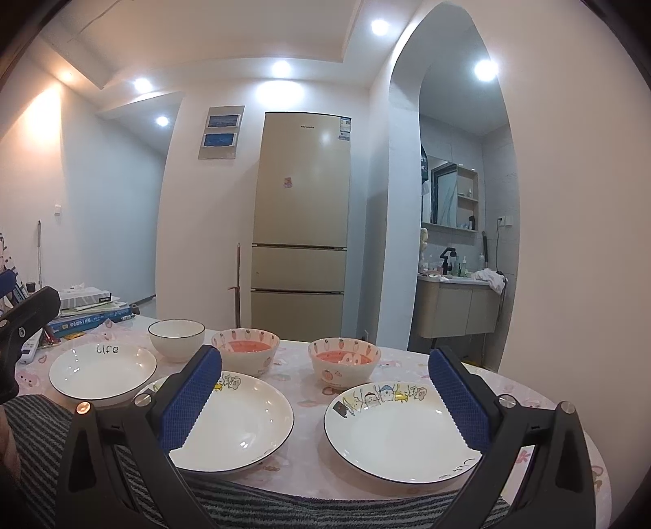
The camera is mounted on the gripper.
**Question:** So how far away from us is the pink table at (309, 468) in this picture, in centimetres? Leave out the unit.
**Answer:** 20.0

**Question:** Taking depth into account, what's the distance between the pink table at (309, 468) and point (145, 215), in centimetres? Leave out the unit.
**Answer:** 401.0

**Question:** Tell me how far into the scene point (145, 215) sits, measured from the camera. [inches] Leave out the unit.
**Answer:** 116.8

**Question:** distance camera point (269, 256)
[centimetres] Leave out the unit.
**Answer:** 133.1

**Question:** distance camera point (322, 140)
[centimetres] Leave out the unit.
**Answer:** 129.8

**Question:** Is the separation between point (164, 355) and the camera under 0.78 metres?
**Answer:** Yes.

